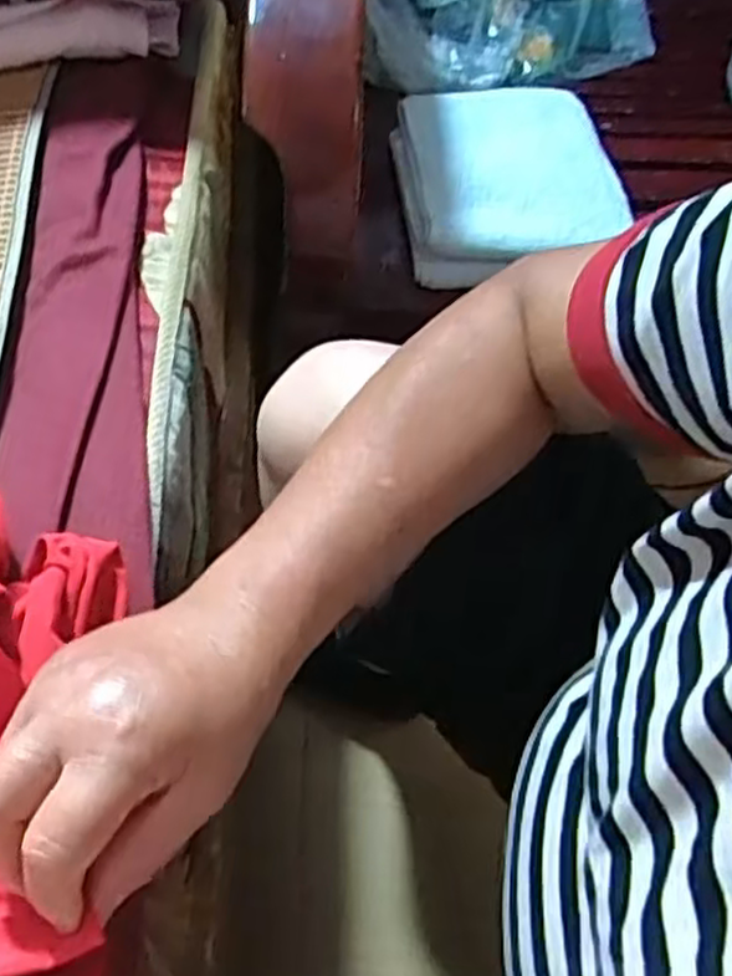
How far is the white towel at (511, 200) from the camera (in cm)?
72.3
